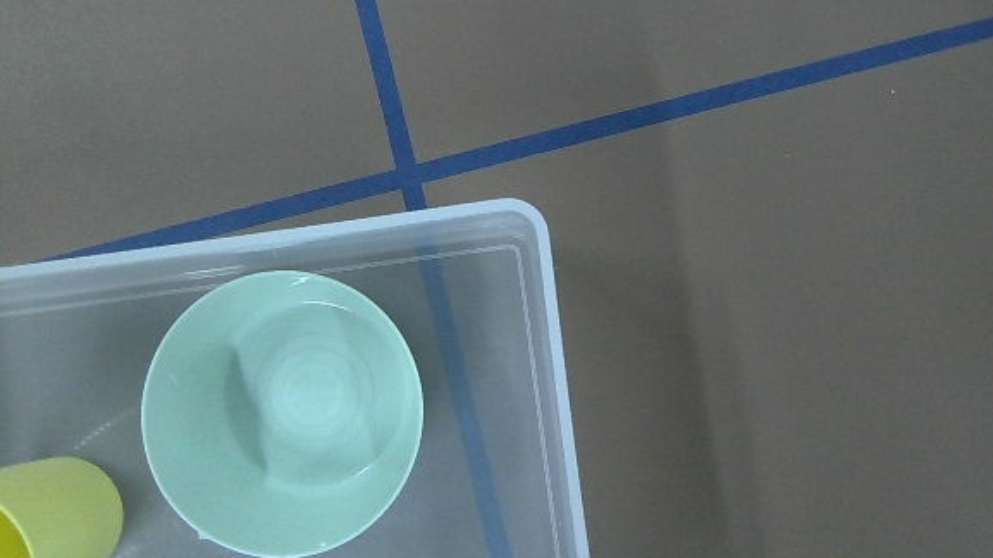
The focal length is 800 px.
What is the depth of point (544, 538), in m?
0.38
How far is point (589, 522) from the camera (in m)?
0.38
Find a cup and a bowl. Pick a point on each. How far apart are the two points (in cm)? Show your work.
Cup: at (54, 529), depth ≈ 31.8 cm
Bowl: at (284, 409), depth ≈ 38.2 cm
Difference in the image plane ≈ 7.8 cm
Depth difference = 38.2 - 31.8 = 6.4 cm
Straight-line distance = √(difference in the image plane² + depth difference²) = √(7.8² + 6.4²) = 10.1 cm
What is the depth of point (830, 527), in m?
0.38
